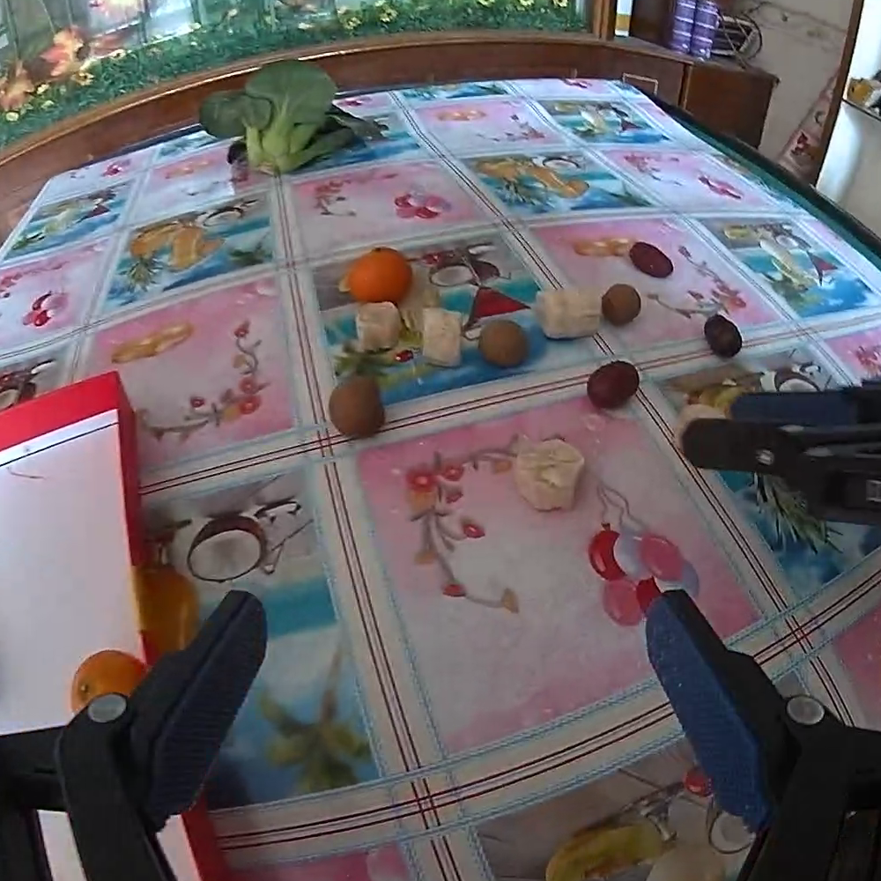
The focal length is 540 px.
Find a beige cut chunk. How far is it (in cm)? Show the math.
Position in the image: (545, 468)
Endpoints: (536, 508), (556, 439)
Apparent span = √((556 - 536)² + (508 - 439)²) = 72 px
Physical span ≈ 2.8 cm
Depth = focal length · physical span / apparent span = 540 · 2.8 / 72 = 21.0 cm
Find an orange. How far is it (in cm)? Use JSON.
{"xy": [109, 671], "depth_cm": 13.1}
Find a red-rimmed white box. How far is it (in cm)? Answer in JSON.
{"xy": [17, 551], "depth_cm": 17.8}
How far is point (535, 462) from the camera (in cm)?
20.1
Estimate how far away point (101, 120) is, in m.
0.86
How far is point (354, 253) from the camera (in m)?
0.32
